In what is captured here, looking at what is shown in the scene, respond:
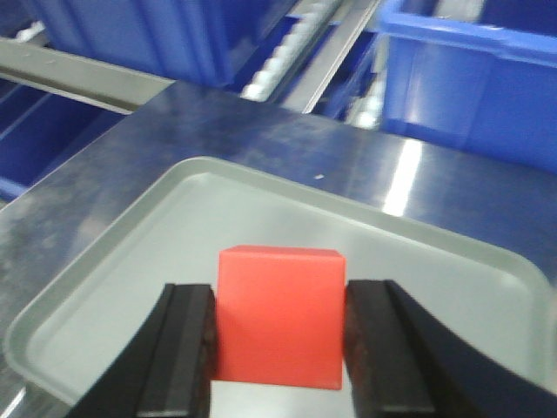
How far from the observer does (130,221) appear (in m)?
0.395

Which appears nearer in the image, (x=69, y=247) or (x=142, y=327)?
(x=142, y=327)

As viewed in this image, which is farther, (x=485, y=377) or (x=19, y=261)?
(x=19, y=261)

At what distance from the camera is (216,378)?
0.109 metres

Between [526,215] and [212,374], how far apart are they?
35.9 cm

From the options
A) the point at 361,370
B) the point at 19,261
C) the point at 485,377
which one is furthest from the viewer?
the point at 19,261

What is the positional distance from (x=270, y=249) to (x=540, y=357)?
263 mm

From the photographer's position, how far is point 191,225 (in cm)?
39.4

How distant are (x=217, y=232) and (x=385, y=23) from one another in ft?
0.771

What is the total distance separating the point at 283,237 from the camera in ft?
1.240

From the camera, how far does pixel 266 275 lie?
10.9 cm

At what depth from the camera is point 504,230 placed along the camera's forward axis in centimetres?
36.6

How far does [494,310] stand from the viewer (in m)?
0.318

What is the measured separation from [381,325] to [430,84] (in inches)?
14.64

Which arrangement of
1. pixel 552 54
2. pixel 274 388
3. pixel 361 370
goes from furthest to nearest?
pixel 552 54
pixel 274 388
pixel 361 370

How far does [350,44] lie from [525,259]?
40.6 cm

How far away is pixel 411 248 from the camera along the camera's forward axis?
14.38 inches

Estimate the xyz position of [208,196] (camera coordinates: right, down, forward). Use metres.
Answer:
(-0.067, 0.002, 0.418)

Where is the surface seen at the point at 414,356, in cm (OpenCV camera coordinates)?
(2.8, 3.3, 8.8)

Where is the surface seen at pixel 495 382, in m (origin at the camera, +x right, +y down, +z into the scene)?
(0.035, 0.030, 0.070)

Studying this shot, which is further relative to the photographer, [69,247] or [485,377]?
[69,247]

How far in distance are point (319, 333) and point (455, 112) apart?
0.388 m

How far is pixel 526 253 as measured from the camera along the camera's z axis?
0.348 m
